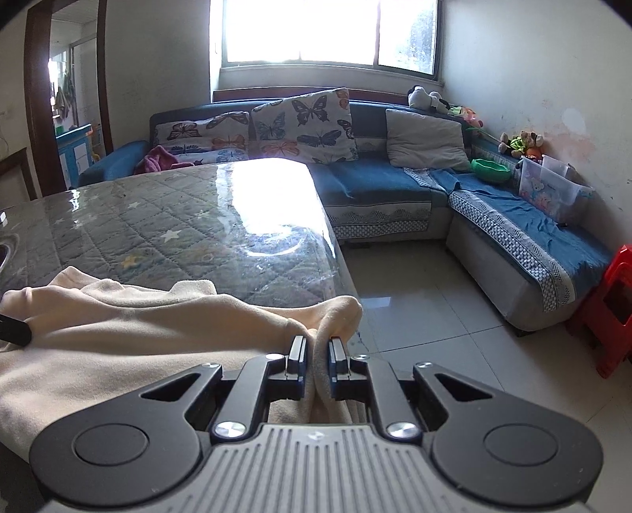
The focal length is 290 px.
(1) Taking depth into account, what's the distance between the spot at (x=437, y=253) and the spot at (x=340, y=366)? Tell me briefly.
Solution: Somewhere around 1578 millimetres.
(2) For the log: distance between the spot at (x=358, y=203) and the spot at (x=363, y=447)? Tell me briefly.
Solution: Best guess: 1372 millimetres.
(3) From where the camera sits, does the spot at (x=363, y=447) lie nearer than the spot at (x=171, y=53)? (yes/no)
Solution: Yes.
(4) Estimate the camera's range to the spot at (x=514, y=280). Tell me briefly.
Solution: Close to 1010 millimetres.
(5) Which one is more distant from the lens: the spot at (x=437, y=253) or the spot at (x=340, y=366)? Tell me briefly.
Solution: The spot at (x=437, y=253).
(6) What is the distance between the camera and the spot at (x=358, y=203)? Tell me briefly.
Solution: The camera is 1358 millimetres from the spot at (x=358, y=203).
